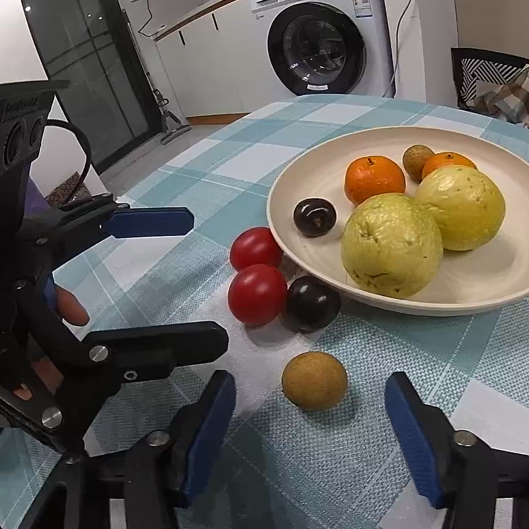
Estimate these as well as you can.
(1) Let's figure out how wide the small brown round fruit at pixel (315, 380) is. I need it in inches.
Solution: Roughly 1.0 in.
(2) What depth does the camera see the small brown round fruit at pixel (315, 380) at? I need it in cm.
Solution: Approximately 11.3 cm.
